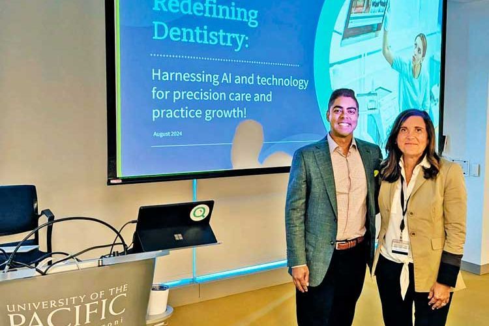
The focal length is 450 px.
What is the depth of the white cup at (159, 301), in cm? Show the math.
Opposite edges: (160, 284), (156, 315)
Physical size ≈ 9.7 cm
Size in the image = √((160 - 156)² + (315 - 284)²) = 31 px
Distance = focal length × physical size / size in the image = 450 × 9.7 / 31 = 140.8 cm
